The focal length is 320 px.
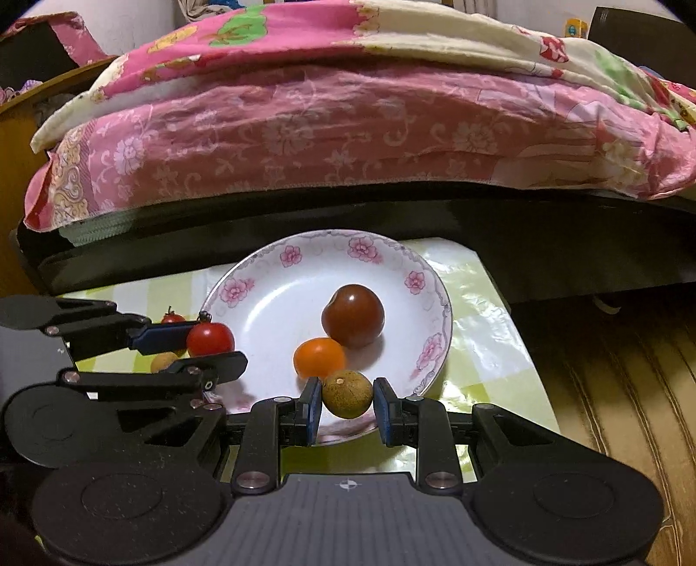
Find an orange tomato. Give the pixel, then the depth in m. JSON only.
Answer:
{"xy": [319, 358], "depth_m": 0.198}

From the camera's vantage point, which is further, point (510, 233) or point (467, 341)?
point (510, 233)

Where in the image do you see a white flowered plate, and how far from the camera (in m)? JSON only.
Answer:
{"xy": [279, 301], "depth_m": 0.262}

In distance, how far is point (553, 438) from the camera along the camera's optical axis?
6.5cm

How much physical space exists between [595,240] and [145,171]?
0.51 m

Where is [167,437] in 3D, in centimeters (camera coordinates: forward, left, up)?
(7.0, 4.8, -3.5)

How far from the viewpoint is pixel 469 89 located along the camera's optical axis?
225mm

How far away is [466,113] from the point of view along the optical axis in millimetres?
230

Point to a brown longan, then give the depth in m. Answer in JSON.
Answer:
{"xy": [347, 394], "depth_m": 0.135}

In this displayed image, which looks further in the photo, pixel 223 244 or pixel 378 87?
pixel 223 244

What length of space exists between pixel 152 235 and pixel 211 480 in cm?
30.7

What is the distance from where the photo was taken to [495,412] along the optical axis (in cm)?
8.4

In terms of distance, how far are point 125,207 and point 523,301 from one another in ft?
1.57

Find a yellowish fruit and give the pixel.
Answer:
(163, 362)

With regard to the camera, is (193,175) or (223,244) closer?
(193,175)

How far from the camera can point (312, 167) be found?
263 mm

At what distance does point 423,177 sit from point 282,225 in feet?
0.44

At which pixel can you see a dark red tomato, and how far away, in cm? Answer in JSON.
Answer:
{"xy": [353, 321], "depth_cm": 20.6}

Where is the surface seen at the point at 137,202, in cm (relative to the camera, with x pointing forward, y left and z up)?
(26.5, 21.7, 10.6)

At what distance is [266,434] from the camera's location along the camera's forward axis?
0.249 feet

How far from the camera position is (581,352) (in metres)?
0.51

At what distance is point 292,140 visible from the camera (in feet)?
0.80

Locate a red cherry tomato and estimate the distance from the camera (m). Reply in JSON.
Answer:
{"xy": [210, 338], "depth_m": 0.177}
